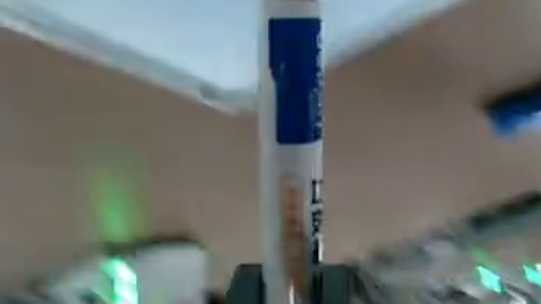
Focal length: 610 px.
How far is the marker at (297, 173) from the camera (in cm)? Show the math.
Real size ≈ 1.3 cm
Edges: (261, 174), (320, 173)
Apparent size = √((320 − 261)² + (174 − 173)²) = 59 px
Depth = focal length × real size / apparent size = 610 × 1.3 / 59 = 13.4 cm
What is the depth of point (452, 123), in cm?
73.1
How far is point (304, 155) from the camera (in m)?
0.135
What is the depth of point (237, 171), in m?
0.676
